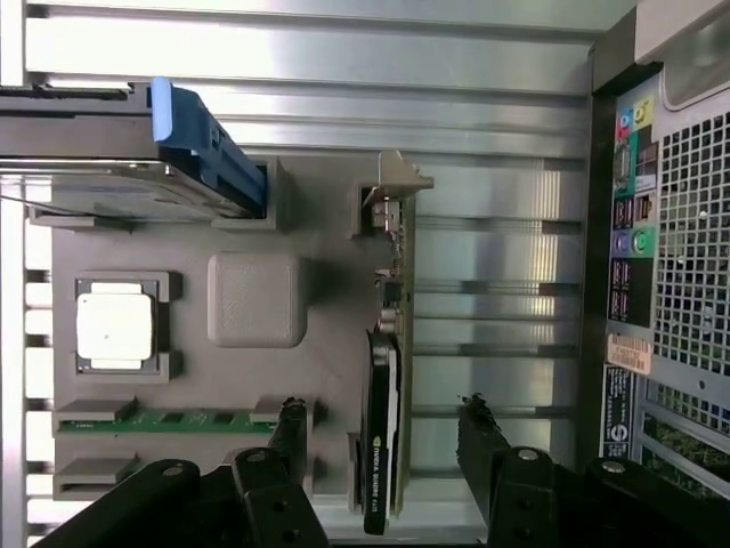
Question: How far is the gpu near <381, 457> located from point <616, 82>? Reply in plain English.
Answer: My estimate is 0.23m.

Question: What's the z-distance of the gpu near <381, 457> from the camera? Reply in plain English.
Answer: About 0.20m from the camera.

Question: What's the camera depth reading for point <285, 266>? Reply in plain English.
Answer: The depth is 0.13m.

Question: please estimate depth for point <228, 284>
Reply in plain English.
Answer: Looks like 0.13m.

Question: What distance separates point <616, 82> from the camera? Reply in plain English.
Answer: It's 0.25m away.

